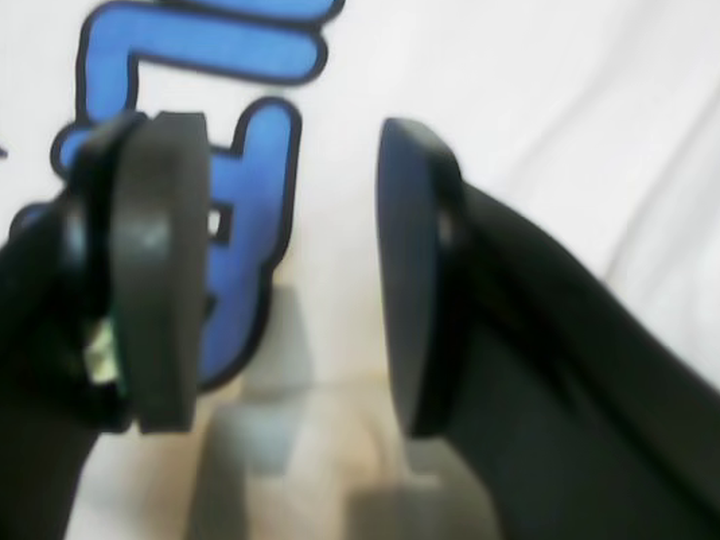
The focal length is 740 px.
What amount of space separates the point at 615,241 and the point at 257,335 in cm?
9.2

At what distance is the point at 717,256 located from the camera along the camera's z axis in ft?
0.616

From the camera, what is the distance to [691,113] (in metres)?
0.191

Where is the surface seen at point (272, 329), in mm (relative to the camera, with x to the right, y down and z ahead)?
(-23, 15, 190)

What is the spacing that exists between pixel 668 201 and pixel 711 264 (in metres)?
0.018

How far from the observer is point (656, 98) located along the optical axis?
192 millimetres

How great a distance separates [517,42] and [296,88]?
5.9 centimetres

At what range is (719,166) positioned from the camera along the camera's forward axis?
0.190 meters

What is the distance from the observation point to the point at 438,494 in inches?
7.11

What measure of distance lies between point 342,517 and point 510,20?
133mm

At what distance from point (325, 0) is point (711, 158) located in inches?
4.19

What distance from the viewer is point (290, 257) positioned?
0.631ft

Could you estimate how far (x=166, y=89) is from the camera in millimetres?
198

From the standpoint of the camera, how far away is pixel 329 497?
18.3 cm

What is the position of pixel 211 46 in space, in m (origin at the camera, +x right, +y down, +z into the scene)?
(-0.041, -0.062, 0.199)

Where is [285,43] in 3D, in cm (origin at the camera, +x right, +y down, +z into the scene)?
(-2.1, -6.2, 19.8)

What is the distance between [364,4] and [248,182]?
58 mm

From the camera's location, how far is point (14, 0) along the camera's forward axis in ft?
0.672
